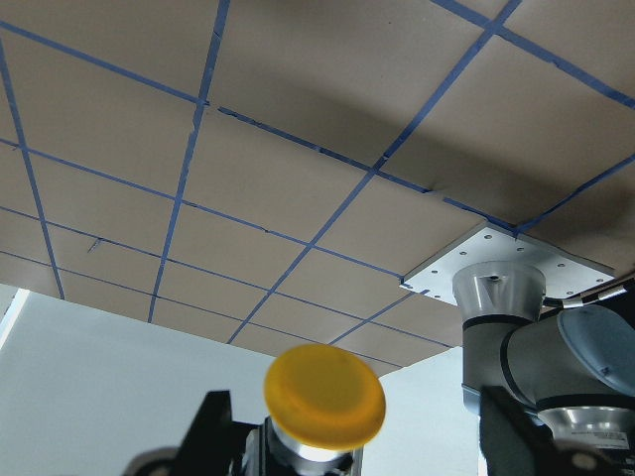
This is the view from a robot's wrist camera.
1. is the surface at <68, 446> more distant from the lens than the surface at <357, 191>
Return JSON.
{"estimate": true}
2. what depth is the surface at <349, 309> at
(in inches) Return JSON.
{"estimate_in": 40.1}
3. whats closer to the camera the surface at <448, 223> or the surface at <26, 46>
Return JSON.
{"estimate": "surface at <26, 46>"}
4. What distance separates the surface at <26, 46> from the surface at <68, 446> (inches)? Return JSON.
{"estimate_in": 52.9}
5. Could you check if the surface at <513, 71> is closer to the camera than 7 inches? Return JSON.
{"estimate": false}
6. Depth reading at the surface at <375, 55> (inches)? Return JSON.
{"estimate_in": 18.4}
